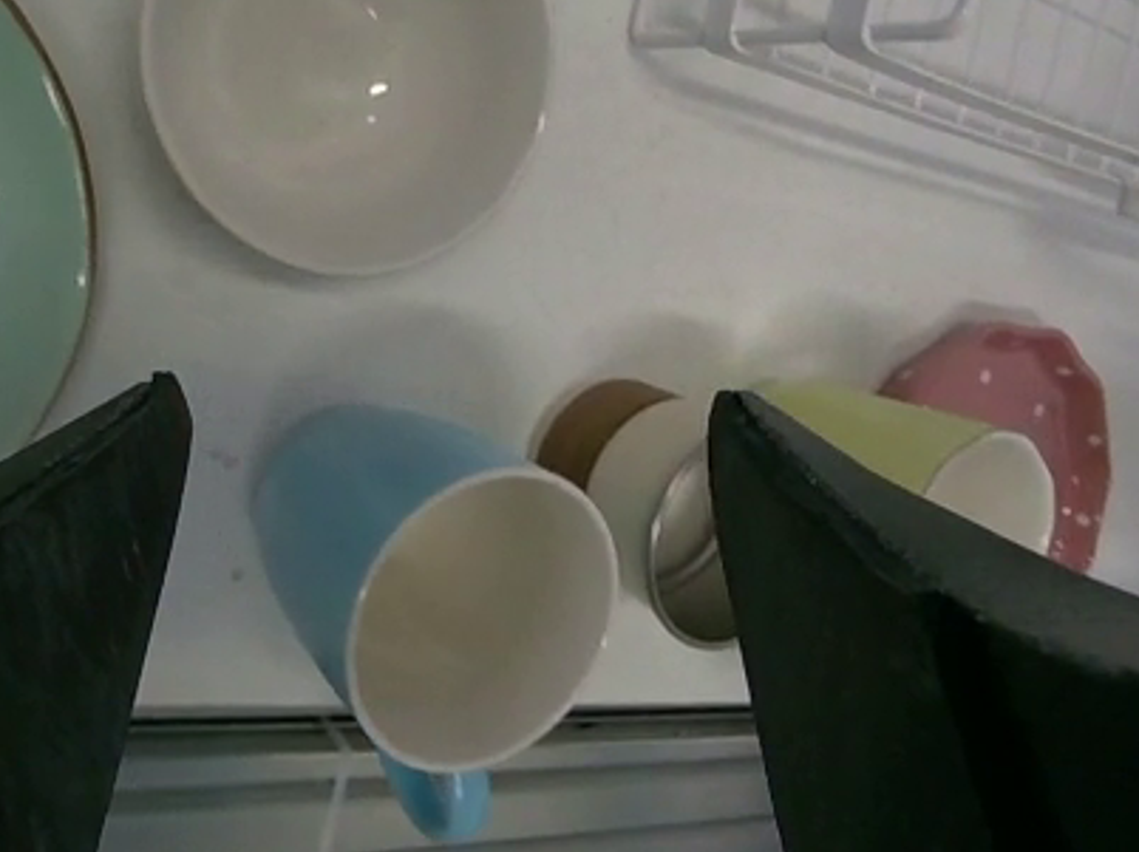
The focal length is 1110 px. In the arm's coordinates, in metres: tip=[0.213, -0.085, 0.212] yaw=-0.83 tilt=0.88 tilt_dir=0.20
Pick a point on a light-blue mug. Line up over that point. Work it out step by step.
Light-blue mug: at (440, 567)
Going straight down, the gripper lands at: (97, 239)
Offset right in the image ≈ 0.084 m
Offset up in the image ≈ -0.099 m
Image right, in the arm's axes = (cos(yaw), sin(yaw)) = (cos(-0.83), sin(-0.83)) = (0.675, -0.738)
Image up, in the arm's axes = (-sin(yaw), cos(yaw)) = (0.738, 0.675)
Move = offset right × image right + offset up × image up = 0.084 × (0.675, -0.738) + (-0.099) × (0.738, 0.675) = (-0.016, -0.129) m
New position = tip + move = (0.213, -0.085) + (-0.016, -0.129) = (0.197, -0.214) m
Length of the move = √((-0.016)² + (-0.129)²) = 0.130 m
Lined up already (within 0.02 m)? 0.130 ≥ 0.02, so no
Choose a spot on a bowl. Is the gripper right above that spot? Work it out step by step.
Bowl: at (344, 21)
Going straight down, the gripper lands at: (97, 239)
Offset right in the image ≈ 0.076 m
Offset up in the image ≈ 0.065 m
Image right, in the arm's axes = (cos(yaw), sin(yaw)) = (cos(-0.83), sin(-0.83)) = (0.675, -0.738)
Image up, in the arm's axes = (-sin(yaw), cos(yaw)) = (0.738, 0.675)
Move = offset right × image right + offset up × image up = 0.076 × (0.675, -0.738) + 0.065 × (0.738, 0.675) = (0.099, -0.012) m
New position = tip + move = (0.213, -0.085) + (0.099, -0.012) = (0.312, -0.097) m
Length of the move = √(0.099² + (-0.012)²) = 0.100 m
Lined up (within 0.02 m)? 0.100 ≥ 0.02, so no
